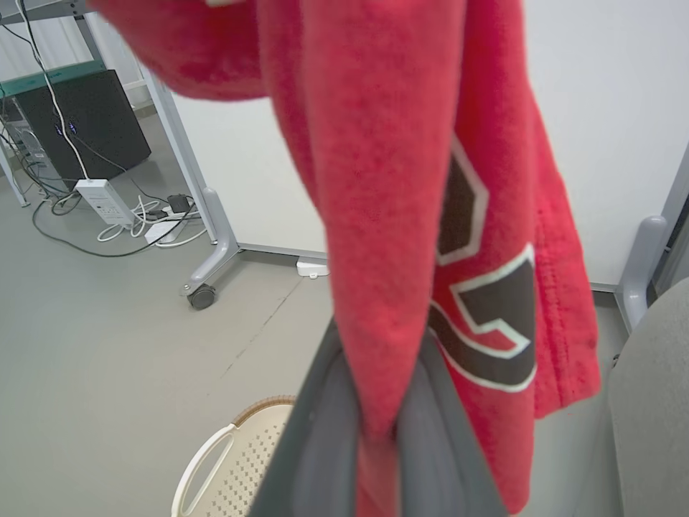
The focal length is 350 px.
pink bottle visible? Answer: No
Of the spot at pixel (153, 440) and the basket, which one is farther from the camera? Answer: spot at pixel (153, 440)
